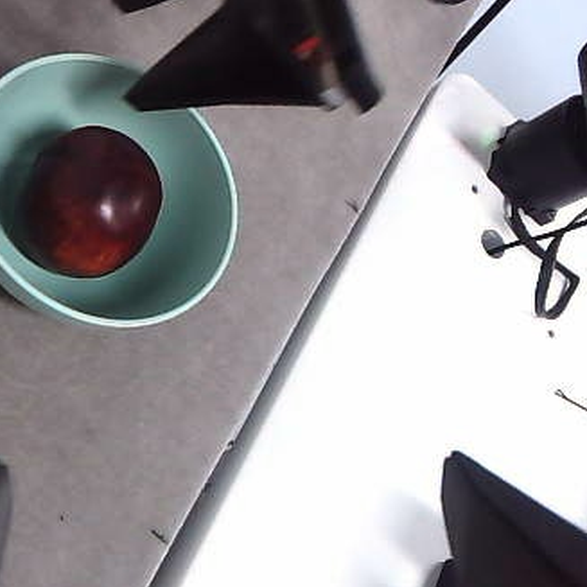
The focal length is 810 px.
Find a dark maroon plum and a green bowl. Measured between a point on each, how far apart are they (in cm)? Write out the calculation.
Dark maroon plum: at (94, 191), depth: about 33.4 cm
Green bowl: at (54, 94), depth: about 36.2 cm
Gap in the image plane: about 5.1 cm
Depth gap = 36.2 - 33.4 = 2.8 cm
Total distance = sqrt(gap in the image plane^2 + depth gap^2) = sqrt(5.1^2 + 2.8^2) = 5.8 cm
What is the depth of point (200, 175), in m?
0.382
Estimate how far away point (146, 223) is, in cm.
35.4
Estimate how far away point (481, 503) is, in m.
0.103
